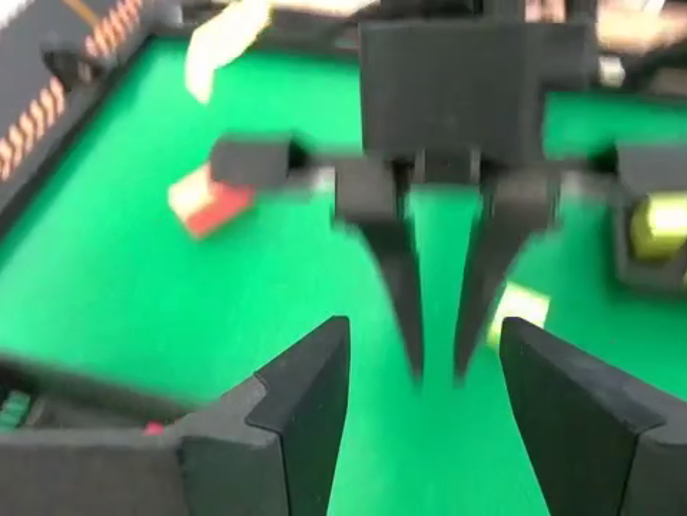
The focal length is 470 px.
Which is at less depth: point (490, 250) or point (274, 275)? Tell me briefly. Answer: Going with point (490, 250).
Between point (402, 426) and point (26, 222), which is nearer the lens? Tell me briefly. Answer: Point (402, 426) is in front.
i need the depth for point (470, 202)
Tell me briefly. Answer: It's roughly 38.6 centimetres from the lens.
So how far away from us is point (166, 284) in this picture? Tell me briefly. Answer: 37.3 centimetres.
